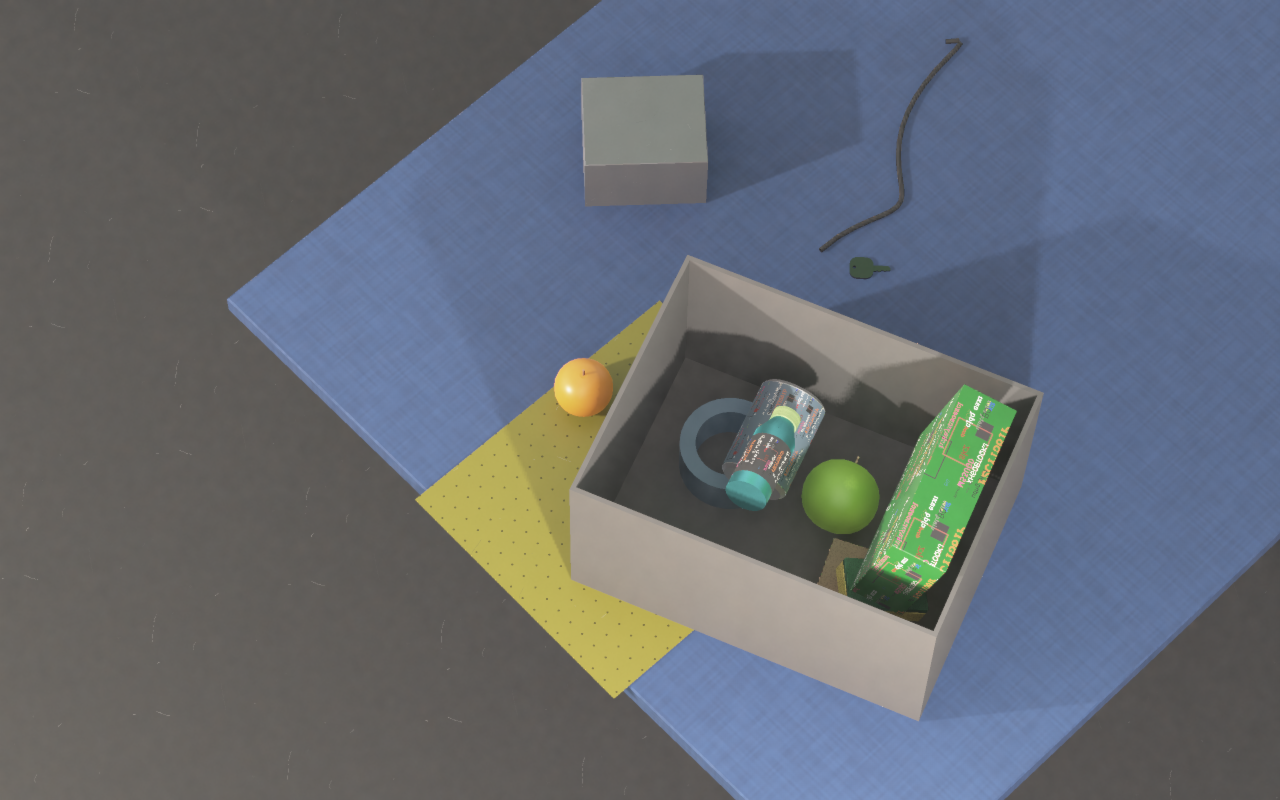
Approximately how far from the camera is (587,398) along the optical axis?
3.854 meters

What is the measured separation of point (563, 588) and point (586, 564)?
60 millimetres

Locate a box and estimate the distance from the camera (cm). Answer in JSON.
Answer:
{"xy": [933, 500], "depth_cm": 357.6}

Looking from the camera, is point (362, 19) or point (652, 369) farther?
point (362, 19)

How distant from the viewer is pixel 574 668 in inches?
177.54

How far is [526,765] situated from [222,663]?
0.409 metres

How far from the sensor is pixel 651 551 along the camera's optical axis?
3.659 m

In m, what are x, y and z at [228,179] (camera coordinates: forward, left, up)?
(4.835, 0.558, 0.299)

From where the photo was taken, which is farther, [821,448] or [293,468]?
[293,468]

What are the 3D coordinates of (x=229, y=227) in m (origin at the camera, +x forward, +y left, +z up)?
(4.800, 0.552, 0.232)

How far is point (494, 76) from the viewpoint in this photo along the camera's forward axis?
4.915 meters

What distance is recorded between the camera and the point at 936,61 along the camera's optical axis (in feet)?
13.510

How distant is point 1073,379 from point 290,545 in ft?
3.787

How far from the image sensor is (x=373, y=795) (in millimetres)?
4428

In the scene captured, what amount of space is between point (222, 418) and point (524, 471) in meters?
0.905

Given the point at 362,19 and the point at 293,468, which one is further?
the point at 362,19

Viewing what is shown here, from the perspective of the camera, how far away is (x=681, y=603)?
3.739 metres

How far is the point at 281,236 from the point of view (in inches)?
188.77
